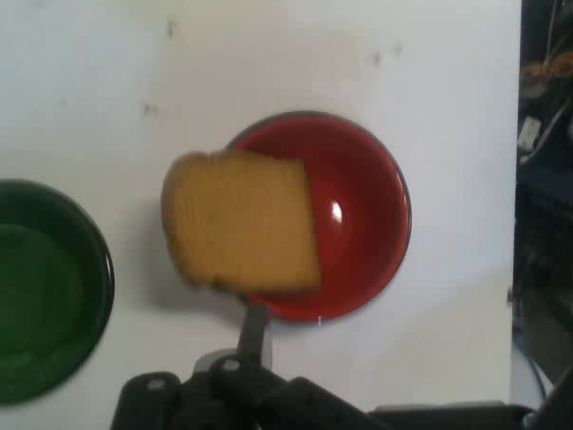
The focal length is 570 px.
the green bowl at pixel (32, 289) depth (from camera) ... 17.7 inches
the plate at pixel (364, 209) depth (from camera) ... 18.6 inches
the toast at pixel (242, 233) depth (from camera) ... 15.8 inches
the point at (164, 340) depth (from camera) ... 17.9 inches
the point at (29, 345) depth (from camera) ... 17.5 inches
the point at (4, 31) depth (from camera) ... 18.6 inches
